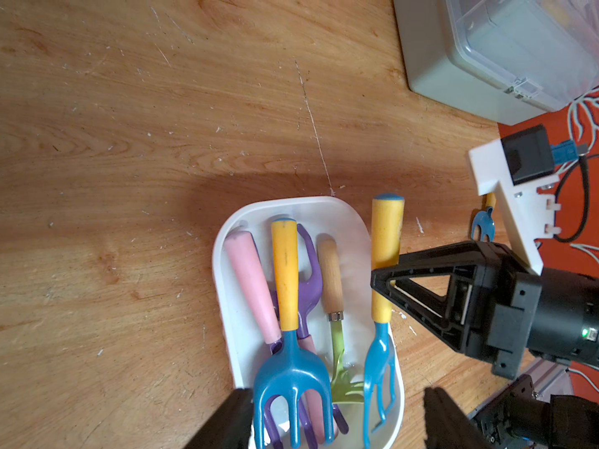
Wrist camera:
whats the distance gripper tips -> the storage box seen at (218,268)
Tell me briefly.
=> I'd put it at 153 mm.
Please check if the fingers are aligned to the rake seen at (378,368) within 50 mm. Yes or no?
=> No
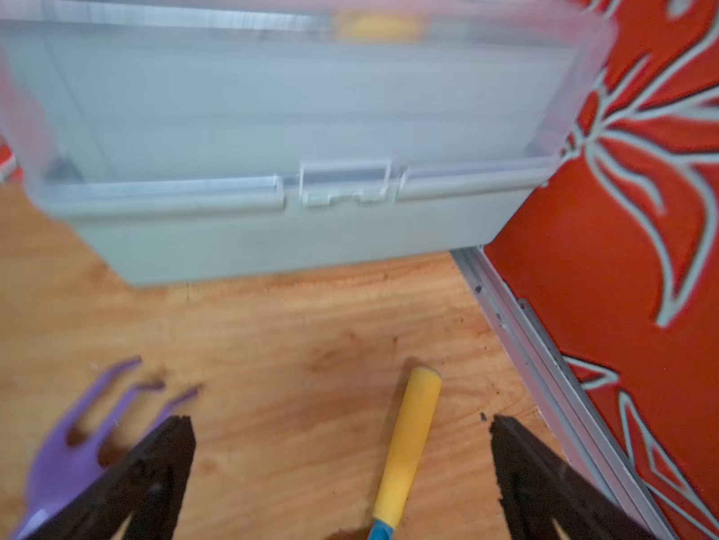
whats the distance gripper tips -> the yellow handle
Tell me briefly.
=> I'd put it at 147 mm.
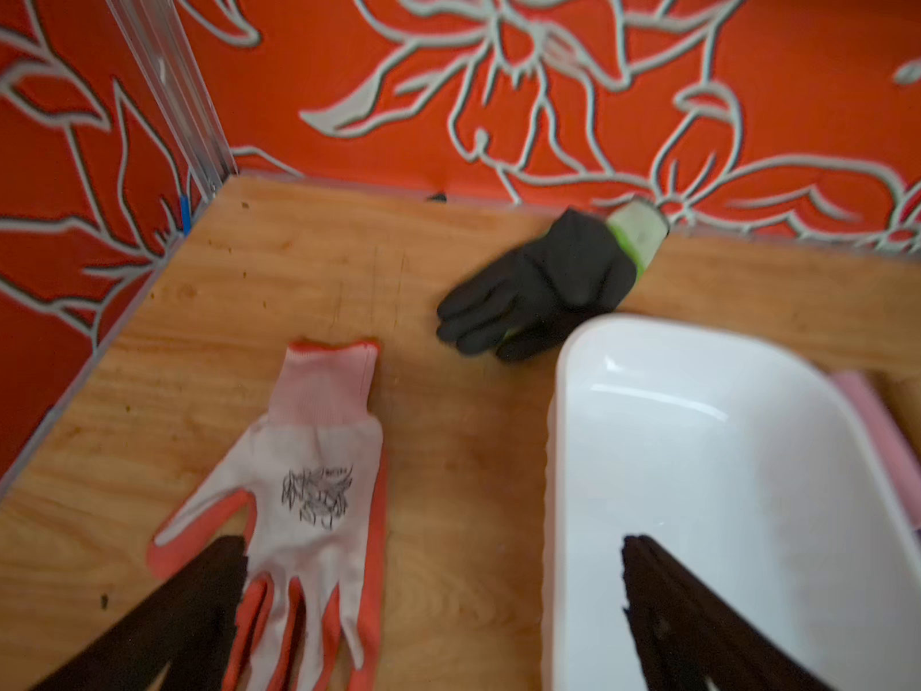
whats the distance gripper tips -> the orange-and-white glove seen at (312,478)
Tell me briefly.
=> I'd put it at 156 mm.
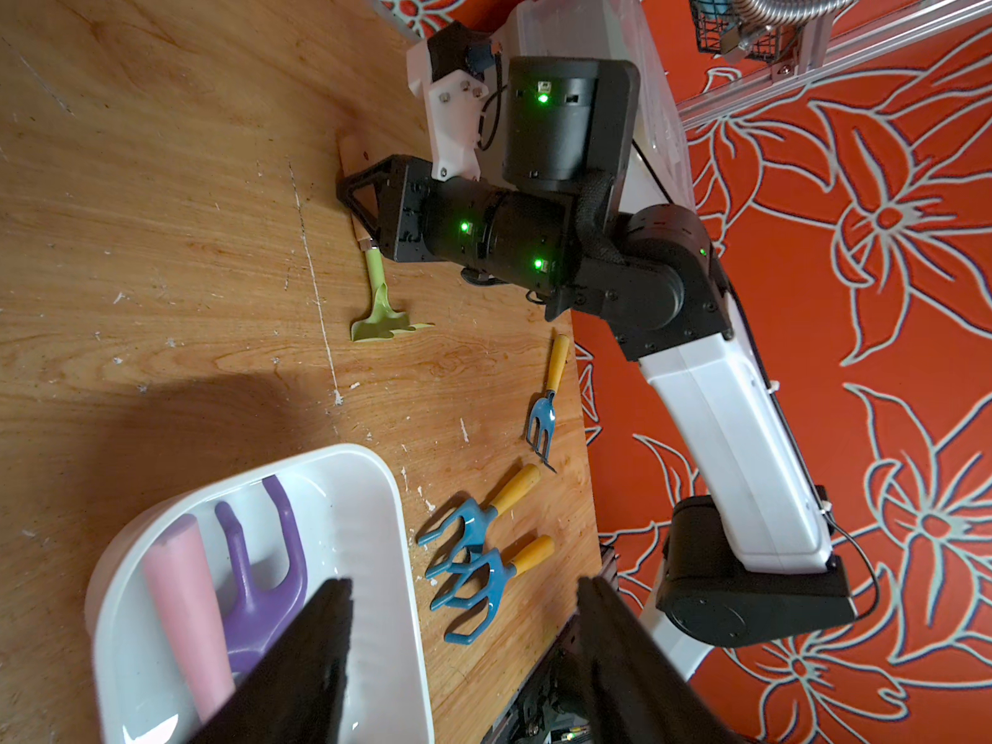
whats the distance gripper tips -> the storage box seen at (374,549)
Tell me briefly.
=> I'd put it at 221 mm.
